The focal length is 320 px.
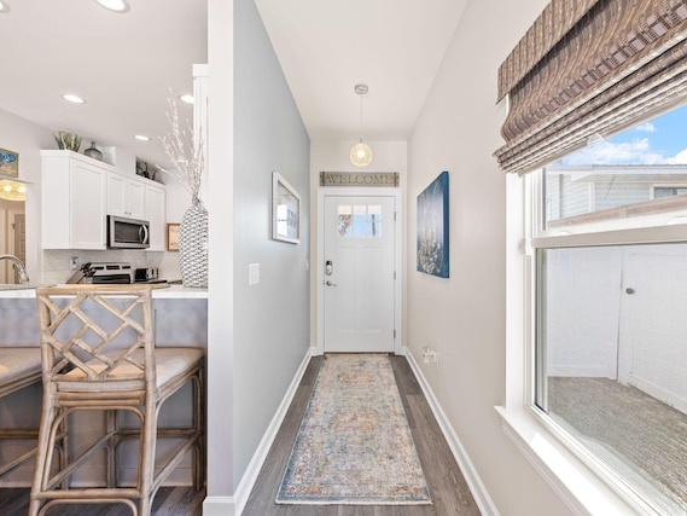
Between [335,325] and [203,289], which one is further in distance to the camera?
[335,325]

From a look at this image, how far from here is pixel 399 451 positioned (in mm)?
1949

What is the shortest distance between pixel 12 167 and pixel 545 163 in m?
4.52

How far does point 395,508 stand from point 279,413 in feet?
3.48

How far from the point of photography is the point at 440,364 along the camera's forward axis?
2334 mm

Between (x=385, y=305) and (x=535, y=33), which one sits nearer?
(x=535, y=33)

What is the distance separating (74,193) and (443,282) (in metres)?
3.91

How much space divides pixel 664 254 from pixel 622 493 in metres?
0.63

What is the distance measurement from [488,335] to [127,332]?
1.77m

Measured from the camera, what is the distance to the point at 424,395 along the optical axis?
8.89ft

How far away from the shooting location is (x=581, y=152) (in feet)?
3.26

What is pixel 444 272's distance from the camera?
2.14 m

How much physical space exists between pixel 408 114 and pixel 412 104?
199 millimetres

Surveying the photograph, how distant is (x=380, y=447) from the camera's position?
1.99 m

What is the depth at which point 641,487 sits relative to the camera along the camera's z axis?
78 cm

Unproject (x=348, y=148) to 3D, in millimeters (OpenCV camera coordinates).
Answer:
(70, -1339, 3900)

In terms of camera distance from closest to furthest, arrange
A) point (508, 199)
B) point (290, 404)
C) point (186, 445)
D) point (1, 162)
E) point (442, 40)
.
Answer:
point (508, 199) → point (186, 445) → point (442, 40) → point (290, 404) → point (1, 162)

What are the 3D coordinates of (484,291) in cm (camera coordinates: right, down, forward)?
(69, 16, 152)

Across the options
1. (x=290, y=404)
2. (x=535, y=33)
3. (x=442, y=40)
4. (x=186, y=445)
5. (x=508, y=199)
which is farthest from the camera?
(x=290, y=404)

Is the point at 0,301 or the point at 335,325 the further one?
the point at 335,325

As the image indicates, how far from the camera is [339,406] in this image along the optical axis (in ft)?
8.33

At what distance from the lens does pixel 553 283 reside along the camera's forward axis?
1148 millimetres

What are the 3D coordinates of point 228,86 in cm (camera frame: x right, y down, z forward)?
(-52, -79, 150)
